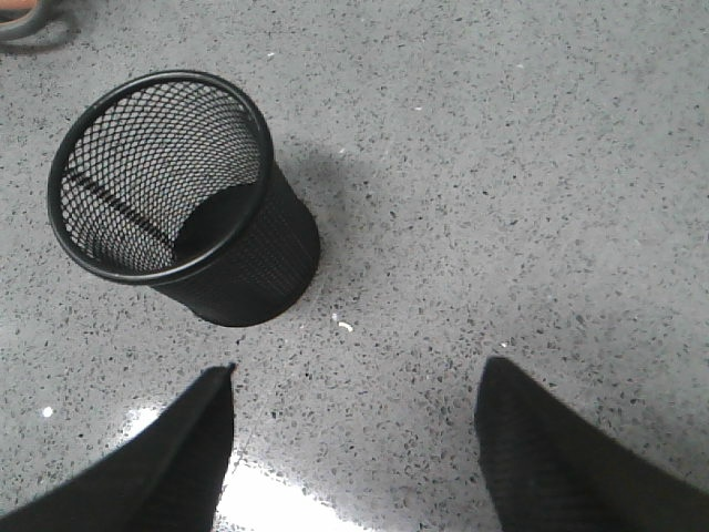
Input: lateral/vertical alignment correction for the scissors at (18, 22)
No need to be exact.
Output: Left 0.22 m / up 0.09 m.
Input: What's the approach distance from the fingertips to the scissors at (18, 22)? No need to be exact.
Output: Roughly 0.29 m.
